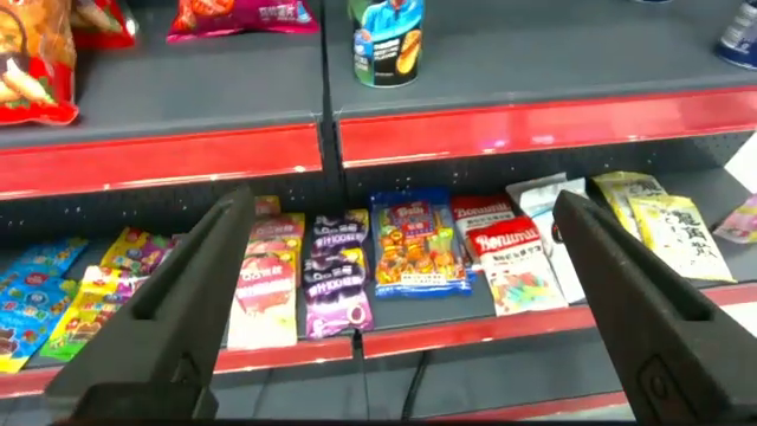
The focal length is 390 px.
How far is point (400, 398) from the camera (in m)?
0.950
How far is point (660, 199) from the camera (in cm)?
79.1
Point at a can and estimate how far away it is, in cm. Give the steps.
Position in the image: (387, 21)
Opposite edges: (353, 43), (420, 43)
Size in pixels = 420 − 353 = 67 px
Real size ≈ 5.8 cm
Depth = focal length × real size / size in pixels = 390 × 5.8 / 67 = 33.8 cm
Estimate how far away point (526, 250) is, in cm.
67.8
